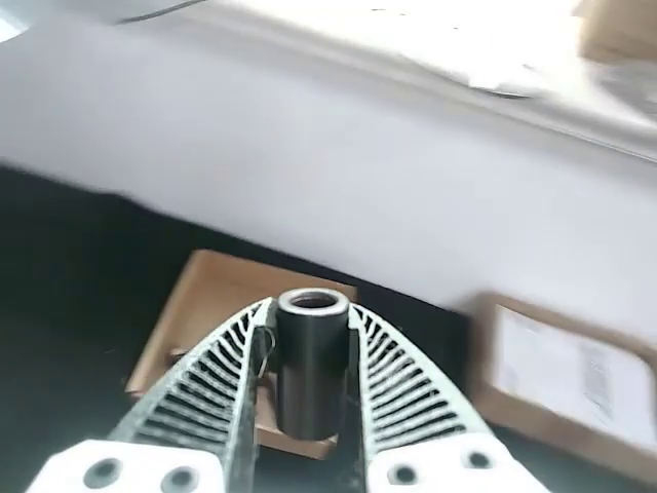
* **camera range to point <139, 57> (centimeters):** 41
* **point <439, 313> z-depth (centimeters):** 52
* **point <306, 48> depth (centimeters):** 36
